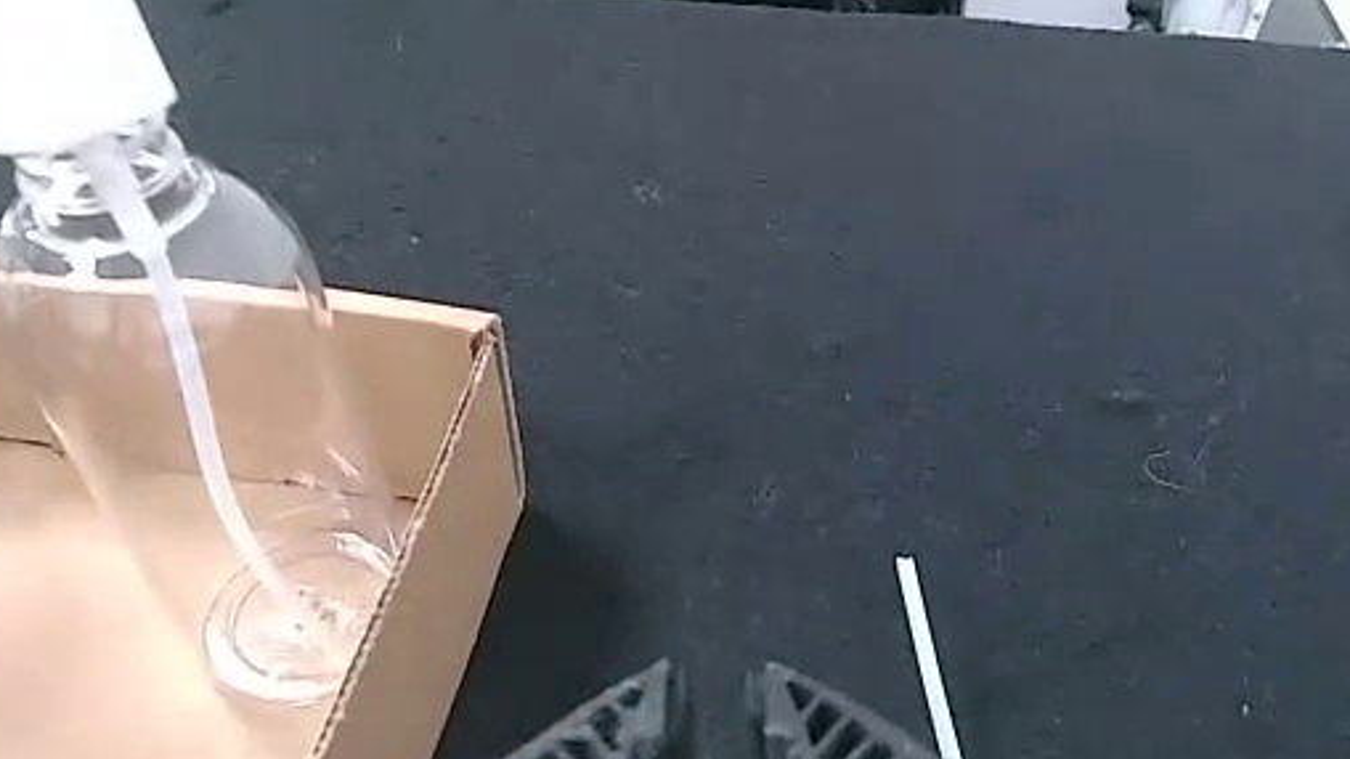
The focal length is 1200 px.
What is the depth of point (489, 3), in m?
0.355
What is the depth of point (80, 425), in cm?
17.4
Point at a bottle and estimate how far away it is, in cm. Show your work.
Pixel: (157, 295)
Edge pixels: (13, 357), (273, 209)
Span in pixels = sqrt((273 - 13)^2 + (357 - 209)^2) = 299 px
True span: about 4.1 cm
Distance from the camera = focal length * true span / span in pixels = 1200 * 4.1 / 299 = 16.5 cm
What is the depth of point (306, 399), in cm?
18.4
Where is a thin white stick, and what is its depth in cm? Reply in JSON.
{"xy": [905, 561], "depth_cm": 24.1}
